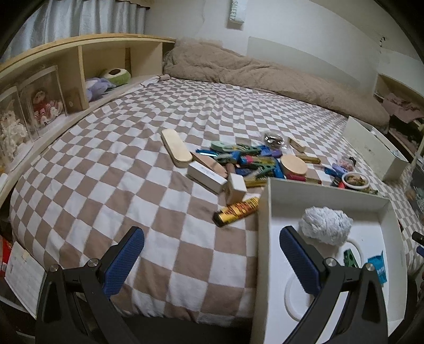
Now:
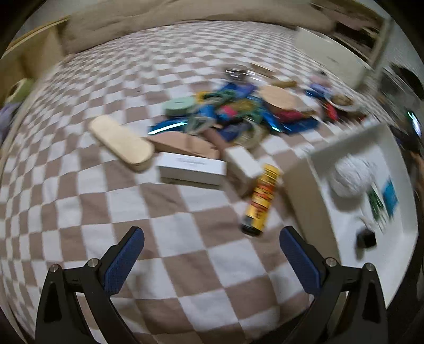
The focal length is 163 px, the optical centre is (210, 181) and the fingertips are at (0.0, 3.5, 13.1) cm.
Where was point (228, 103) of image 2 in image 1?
[252, 155]
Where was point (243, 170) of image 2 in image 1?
[233, 185]
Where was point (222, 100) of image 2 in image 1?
[247, 151]
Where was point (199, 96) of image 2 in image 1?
[236, 144]
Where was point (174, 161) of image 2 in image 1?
[198, 167]
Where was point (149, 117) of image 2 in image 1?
[200, 145]
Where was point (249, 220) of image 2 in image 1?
[220, 212]
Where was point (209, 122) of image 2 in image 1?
[233, 160]
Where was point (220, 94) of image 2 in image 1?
[249, 147]
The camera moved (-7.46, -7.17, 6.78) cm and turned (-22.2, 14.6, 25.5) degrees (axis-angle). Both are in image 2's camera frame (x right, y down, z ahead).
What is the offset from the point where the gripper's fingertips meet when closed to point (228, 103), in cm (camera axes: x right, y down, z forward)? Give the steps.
In image 1: (252, 155)
Lens distortion: small
Corrected for the turn = (252, 155) rotated by (22.2, -14.6, -25.5) degrees = (181, 76)
Disparity in x = 181 - 228 = -47 px
Pixels from centre = 181 - 210 = -29 px
Depth = (focal length × move right - pixels from centre × move ahead) / disparity = (163 × (-7.46) - (-29) × 6.78) / (-47) = (-1215.98 - (-196.62)) / (-47) = -1019.36 / (-47) = 21.7 cm
Right of the camera ≈ 2.7 cm
Down from the camera ≈ -11.4 cm
Offset = (right, down, depth) - fingertips = (2.7, -11.4, 21.7) - (0.0, 3.5, 13.1) = (2.7, -14.9, 8.6) cm
Between the fingers? no
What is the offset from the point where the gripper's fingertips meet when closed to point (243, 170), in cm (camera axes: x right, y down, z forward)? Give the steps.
In image 1: (233, 185)
Lens distortion: small
Corrected for the turn = (233, 185) rotated by (22.2, -14.6, -25.5) degrees = (177, 119)
Disparity in x = 177 - 243 = -66 px
Pixels from centre = 177 - 210 = -33 px
Depth = (focal length × move right - pixels from centre × move ahead) / disparity = (163 × (-7.46) - (-33) × 6.78) / (-66) = (-1215.98 - (-223.74)) / (-66) = -992.24 / (-66) = 15.0 cm
Right of the camera = (x - centre x) × depth / focal length = (243 - 210) × 15.0 / 163 = 3.0 cm
Down from the camera = (y - centre y) × depth / focal length = (170 - 181) × 15.0 / 163 = -1.0 cm
Offset = (right, down, depth) - fingertips = (3.0, -1.0, 15.0) - (0.0, 3.5, 13.1) = (3.0, -4.5, 1.9) cm
Between the fingers? no
